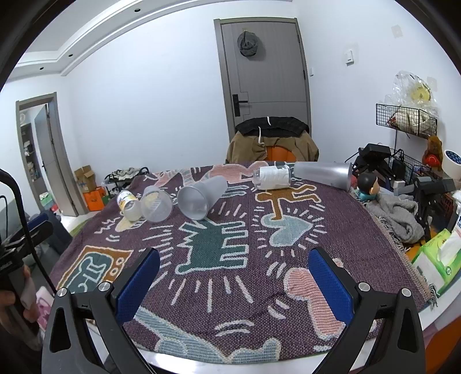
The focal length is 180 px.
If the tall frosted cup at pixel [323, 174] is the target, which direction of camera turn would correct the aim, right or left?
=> Right
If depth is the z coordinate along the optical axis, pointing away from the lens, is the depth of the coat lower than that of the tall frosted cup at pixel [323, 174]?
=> No
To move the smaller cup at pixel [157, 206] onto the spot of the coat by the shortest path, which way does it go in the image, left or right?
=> Right
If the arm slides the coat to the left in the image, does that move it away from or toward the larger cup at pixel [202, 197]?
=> Toward
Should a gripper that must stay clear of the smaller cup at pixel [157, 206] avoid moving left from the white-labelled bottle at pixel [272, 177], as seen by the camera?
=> Yes
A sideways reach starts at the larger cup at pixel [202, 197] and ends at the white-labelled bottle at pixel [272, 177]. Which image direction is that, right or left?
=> Right
